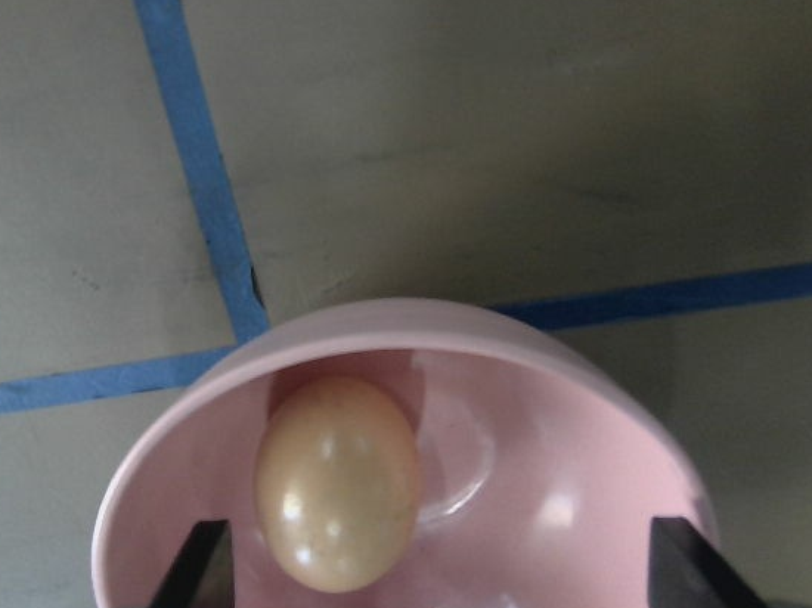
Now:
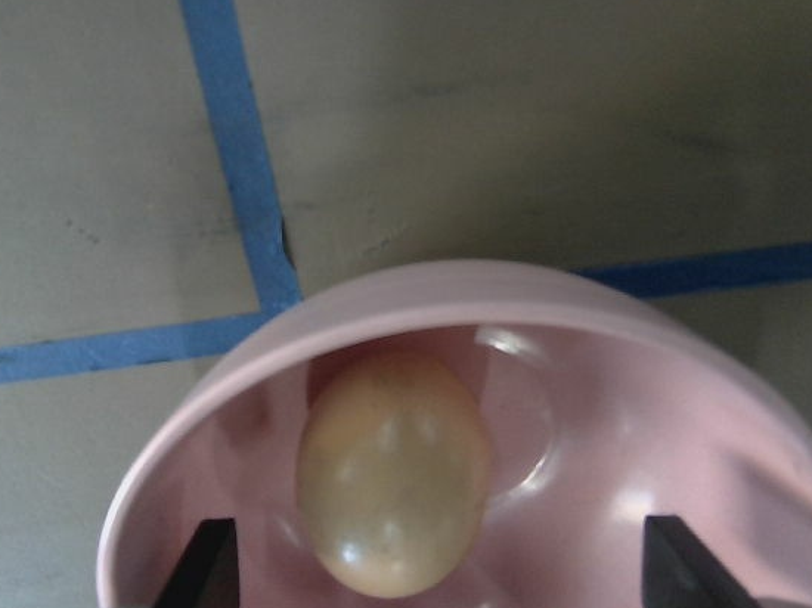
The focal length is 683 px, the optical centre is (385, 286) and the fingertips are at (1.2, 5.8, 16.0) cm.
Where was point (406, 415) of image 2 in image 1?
[346, 429]
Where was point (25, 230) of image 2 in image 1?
[38, 280]
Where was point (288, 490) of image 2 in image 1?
[254, 501]
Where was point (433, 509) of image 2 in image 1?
[370, 512]
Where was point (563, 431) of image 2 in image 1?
[496, 448]
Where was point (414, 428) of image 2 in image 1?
[352, 440]
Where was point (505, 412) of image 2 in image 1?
[446, 429]
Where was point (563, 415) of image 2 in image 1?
[494, 433]
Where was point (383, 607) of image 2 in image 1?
[334, 600]
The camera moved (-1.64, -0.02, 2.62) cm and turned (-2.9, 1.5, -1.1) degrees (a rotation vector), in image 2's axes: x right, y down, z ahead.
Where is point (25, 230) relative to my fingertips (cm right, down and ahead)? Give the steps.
In image 1: (38, 280)
Lens distortion: small
With the camera's turn undone = (38, 280) rotated by (2.9, -1.5, 1.1) degrees = (15, 238)
Disparity in x = 15 − 25 = -10 px
Pixels from centre = 15 − 385 = -370 px
Depth = (focal length × move right − pixels from centre × move ahead) ÷ disparity = (683 × (-1.64) − (-370) × 2.62) ÷ (-10) = (-1120.12 − (-969.4)) ÷ (-10) = -150.72 ÷ (-10) = 15.1 cm
Right of the camera = (x − centre x) × depth ÷ focal length = (25 − 385) × 15.1 ÷ 683 = -8.0 cm
Down from the camera = (y − centre y) × depth ÷ focal length = (230 − 286) × 15.1 ÷ 683 = -1.2 cm
From the fingertips = (right, down, depth) − fingertips = (-8.0, -1.2, 15.1) − (1.2, 5.8, 16.0) = (-9.2, -7.0, -0.9) cm
Would the fingertips close on that exact spot? no
